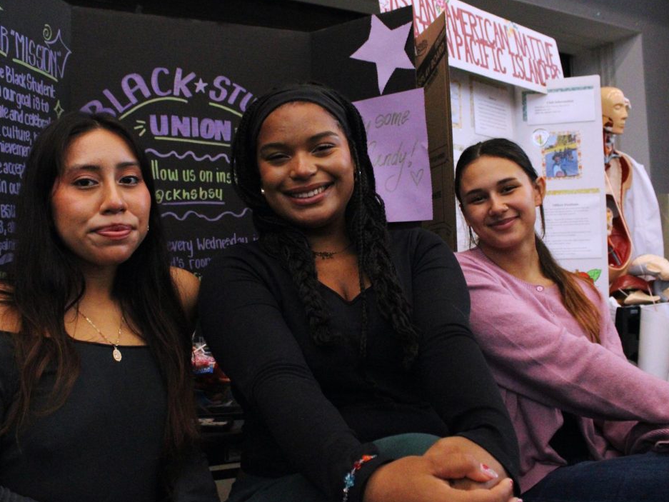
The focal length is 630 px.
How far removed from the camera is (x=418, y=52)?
2.44 m

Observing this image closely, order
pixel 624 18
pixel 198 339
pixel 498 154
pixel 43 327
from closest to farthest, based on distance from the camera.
1. pixel 43 327
2. pixel 498 154
3. pixel 198 339
4. pixel 624 18

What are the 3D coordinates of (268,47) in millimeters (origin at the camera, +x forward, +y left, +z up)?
(2443, 256, 793)

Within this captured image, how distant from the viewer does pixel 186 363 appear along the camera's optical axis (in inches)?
55.3

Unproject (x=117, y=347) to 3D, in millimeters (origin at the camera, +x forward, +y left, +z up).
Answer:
(1289, 451, -200)

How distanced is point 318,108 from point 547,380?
850 mm

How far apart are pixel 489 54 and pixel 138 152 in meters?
1.87

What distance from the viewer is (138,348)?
132 cm

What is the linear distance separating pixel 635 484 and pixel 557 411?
248mm

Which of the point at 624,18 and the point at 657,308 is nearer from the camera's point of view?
the point at 657,308

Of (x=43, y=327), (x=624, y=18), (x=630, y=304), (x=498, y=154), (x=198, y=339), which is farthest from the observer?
(x=624, y=18)

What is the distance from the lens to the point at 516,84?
2898 millimetres

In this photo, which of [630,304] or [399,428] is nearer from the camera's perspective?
[399,428]

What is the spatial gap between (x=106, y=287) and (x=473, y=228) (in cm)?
110

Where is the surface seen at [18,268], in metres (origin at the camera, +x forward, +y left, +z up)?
(1.26, 0.65, -0.04)

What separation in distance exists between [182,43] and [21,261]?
4.27ft

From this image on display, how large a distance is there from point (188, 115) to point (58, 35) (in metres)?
0.50

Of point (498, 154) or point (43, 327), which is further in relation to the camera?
point (498, 154)

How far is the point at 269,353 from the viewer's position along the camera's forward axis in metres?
1.18

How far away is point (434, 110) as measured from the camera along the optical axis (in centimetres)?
222

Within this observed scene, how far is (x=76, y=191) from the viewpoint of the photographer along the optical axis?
129 centimetres

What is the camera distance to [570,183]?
10.0ft

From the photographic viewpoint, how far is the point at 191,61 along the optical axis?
2.32 metres
